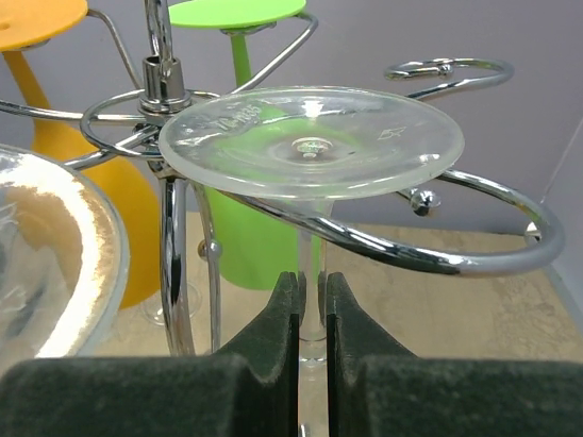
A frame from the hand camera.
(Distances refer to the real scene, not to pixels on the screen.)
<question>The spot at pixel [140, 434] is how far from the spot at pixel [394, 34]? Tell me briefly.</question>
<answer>That's roughly 56 centimeters.</answer>
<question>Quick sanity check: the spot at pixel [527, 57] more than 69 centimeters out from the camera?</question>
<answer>no</answer>
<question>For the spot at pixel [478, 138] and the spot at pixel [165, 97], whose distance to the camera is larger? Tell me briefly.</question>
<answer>It's the spot at pixel [478, 138].</answer>
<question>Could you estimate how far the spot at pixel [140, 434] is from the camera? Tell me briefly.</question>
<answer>Looks like 3 centimeters.</answer>
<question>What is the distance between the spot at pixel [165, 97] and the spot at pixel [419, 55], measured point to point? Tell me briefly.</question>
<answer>About 47 centimeters apart.</answer>
